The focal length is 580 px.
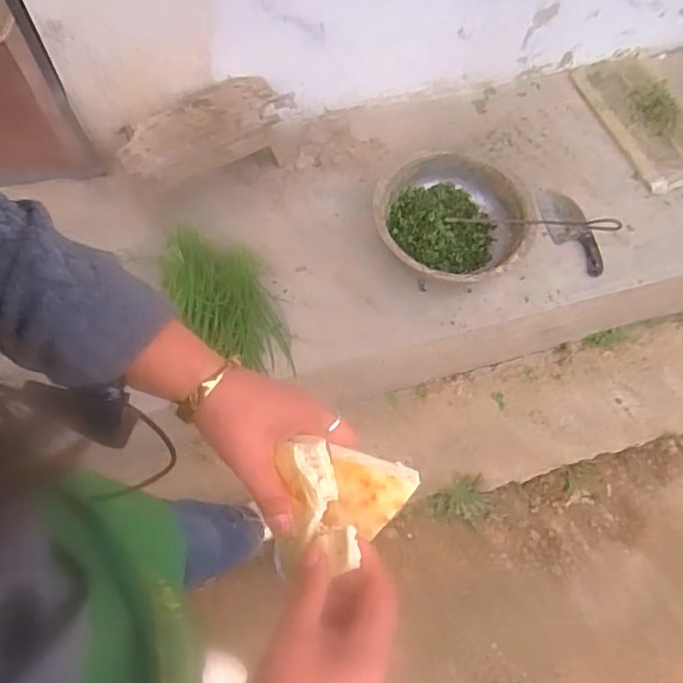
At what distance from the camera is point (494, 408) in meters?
1.444

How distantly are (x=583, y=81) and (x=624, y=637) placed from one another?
4.396 ft

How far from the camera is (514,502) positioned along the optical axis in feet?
4.422

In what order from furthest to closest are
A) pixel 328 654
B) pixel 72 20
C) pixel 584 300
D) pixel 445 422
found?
1. pixel 445 422
2. pixel 584 300
3. pixel 72 20
4. pixel 328 654

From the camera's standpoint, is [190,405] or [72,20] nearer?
[190,405]

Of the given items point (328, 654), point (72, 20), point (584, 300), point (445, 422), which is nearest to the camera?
point (328, 654)

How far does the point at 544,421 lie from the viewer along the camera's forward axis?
4.694ft

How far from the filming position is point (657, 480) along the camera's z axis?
1.399 metres

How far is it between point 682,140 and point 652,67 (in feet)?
0.838

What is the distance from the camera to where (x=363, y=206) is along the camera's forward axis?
52.85 inches

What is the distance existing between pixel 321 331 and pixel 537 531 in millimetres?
682

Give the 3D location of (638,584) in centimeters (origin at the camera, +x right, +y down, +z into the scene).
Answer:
(66.1, 54.1, 129.7)

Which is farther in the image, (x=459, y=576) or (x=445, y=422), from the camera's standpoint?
(x=445, y=422)

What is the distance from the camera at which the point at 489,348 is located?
1353 millimetres

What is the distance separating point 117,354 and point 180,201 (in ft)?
3.241

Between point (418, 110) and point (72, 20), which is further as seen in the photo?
point (418, 110)

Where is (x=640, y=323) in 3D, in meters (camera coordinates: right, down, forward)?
(0.785, -0.048, 1.529)

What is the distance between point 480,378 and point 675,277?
0.490 meters

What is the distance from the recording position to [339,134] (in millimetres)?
1412

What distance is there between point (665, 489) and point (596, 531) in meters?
0.212

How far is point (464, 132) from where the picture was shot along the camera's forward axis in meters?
1.436

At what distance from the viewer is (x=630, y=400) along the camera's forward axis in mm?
1466

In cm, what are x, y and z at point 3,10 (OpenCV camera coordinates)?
(-55.1, -53.9, 95.1)
